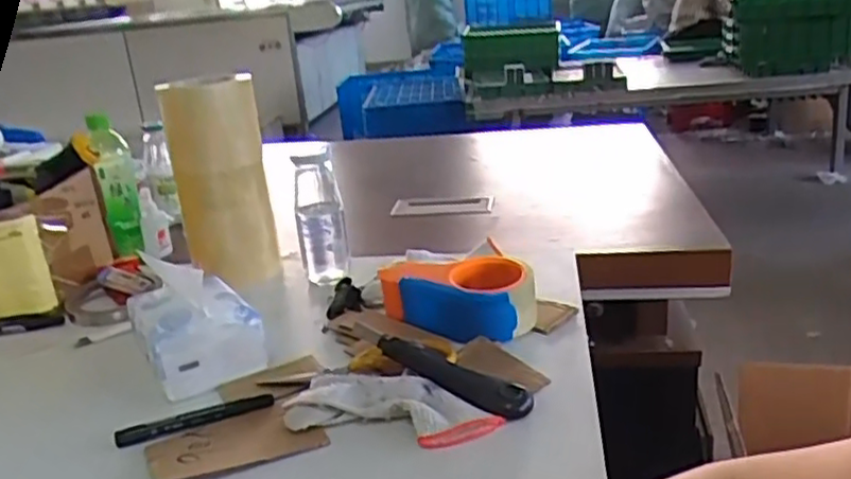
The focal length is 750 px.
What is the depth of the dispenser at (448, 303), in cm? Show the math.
Endpoints: (384, 307), (535, 296)
Physical span: about 15.5 cm
Span in the image = sqrt((535 - 384)^2 + (307 - 296)^2) = 151 px
Depth = focal length * physical span / span in the image = 750 * 15.5 / 151 = 77.0 cm
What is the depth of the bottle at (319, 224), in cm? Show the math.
Endpoints: (310, 154), (329, 285)
Physical span: about 16.2 cm
Span in the image = sqrt((329 - 310)^2 + (285 - 154)^2) = 132 px
Depth = focal length * physical span / span in the image = 750 * 16.2 / 132 = 92.0 cm
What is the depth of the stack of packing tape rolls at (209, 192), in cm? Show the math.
Endpoints: (201, 77), (237, 288)
Physical span: about 27.1 cm
Span in the image = sqrt((237 - 201)^2 + (288 - 77)^2) = 214 px
Depth = focal length * physical span / span in the image = 750 * 27.1 / 214 = 95.0 cm
